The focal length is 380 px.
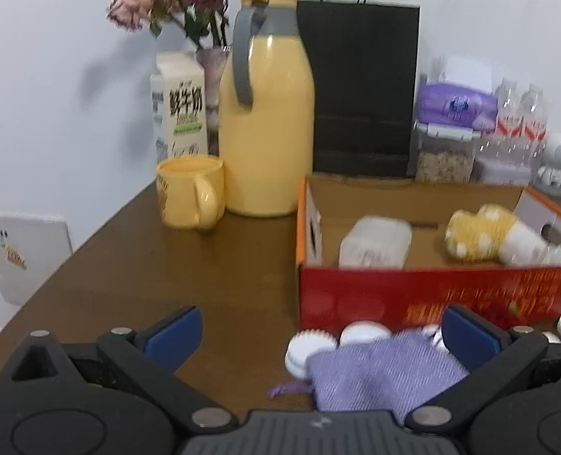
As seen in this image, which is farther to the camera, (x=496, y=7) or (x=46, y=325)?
(x=496, y=7)

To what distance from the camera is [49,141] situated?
0.806 meters

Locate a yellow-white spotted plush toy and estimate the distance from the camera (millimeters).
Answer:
(491, 234), 386 millimeters

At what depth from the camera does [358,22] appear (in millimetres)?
542

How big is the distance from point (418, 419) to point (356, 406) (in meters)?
0.169

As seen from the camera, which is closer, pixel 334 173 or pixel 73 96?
pixel 334 173

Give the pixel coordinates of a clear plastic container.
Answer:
(375,242)

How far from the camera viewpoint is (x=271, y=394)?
0.832 ft

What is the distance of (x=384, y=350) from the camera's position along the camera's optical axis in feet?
0.788

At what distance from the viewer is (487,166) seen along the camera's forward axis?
0.599m

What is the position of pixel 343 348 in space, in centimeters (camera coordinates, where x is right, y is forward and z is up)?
(4.2, 24.9, -8.4)

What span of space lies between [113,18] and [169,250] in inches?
13.98

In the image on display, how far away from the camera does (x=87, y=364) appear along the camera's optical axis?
8.6 centimetres

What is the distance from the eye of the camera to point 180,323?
0.413 ft

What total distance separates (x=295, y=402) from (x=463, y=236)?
268 millimetres

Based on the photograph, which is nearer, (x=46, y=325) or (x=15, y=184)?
(x=46, y=325)

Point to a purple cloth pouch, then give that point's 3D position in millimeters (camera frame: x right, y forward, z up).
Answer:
[378,374], at (60, 222, -94)

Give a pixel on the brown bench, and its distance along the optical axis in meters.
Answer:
[235,276], 0.401 meters

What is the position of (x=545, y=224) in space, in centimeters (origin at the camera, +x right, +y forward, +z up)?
(34.3, 40.3, 0.1)

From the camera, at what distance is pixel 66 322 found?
0.318 m

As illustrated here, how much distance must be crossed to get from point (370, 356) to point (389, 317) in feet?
0.222

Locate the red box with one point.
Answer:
(451, 299)
